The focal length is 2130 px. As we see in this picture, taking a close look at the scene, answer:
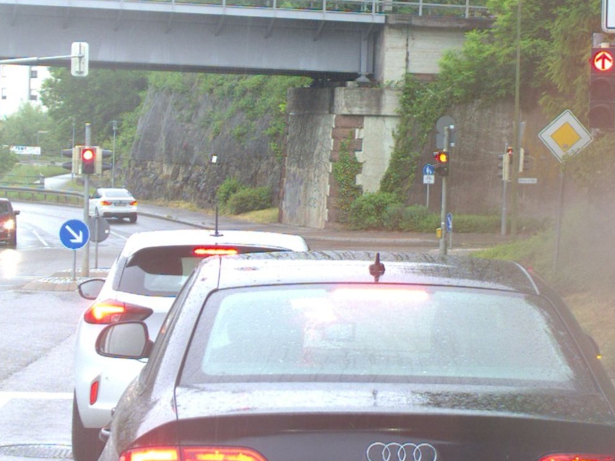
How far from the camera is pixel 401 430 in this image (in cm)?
570

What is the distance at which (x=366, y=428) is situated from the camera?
5.70 metres

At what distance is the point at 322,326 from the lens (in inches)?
227

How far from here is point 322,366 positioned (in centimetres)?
579

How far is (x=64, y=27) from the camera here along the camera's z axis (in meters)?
79.2

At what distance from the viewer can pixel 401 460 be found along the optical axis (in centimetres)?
567

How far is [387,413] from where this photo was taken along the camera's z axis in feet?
18.8

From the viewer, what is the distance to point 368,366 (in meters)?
5.75

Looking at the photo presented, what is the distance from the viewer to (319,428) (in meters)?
5.69
